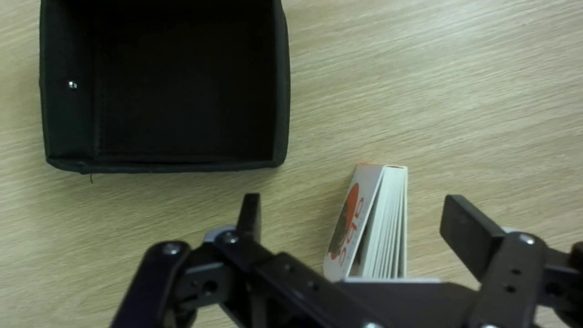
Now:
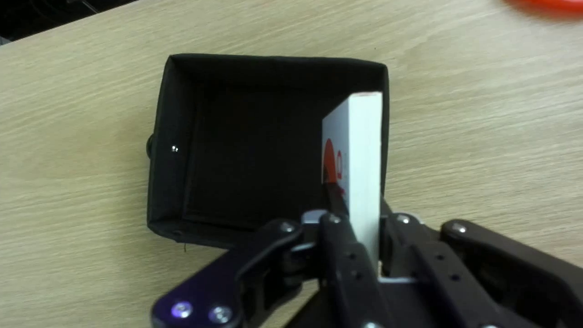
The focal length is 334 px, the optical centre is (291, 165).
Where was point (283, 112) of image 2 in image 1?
[193, 46]
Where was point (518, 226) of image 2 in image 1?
[423, 141]
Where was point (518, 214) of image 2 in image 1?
[422, 130]
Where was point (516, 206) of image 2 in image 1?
[421, 122]
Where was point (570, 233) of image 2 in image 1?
[466, 143]
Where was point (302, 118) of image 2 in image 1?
[213, 51]
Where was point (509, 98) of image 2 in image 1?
[411, 20]
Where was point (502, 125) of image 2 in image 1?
[405, 47]
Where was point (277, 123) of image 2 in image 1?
[187, 58]
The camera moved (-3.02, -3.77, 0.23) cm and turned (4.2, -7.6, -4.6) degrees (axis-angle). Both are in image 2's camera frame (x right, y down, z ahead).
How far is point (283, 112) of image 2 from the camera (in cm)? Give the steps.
Same point in image 1: (193, 46)
Lens distortion: small
With the camera's turn undone = (193, 46) rotated by (-4.2, 7.6, 4.6) degrees = (250, 70)
Disparity in y = 70 − 112 = -42 px
Pixels from centre = 70 − 165 = -95 px
Depth = (focal length × move down − pixels from centre × move ahead) / disparity = (334 × (-3.77) − (-95) × 0.23) / (-42) = (-1259.18 − (-21.85)) / (-42) = -1237.33 / (-42) = 29.5 cm
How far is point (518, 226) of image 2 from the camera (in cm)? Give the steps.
Same point in image 1: (423, 141)
Lens distortion: small
With the camera's turn undone = (423, 141) rotated by (-4.2, 7.6, 4.6) degrees = (478, 178)
Disparity in y = 178 − 226 = -48 px
Pixels from centre = 178 − 165 = 13 px
Depth = (focal length × move down − pixels from centre × move ahead) / disparity = (334 × (-3.77) − 13 × 0.23) / (-48) = (-1259.18 − 2.99) / (-48) = -1262.17 / (-48) = 26.3 cm
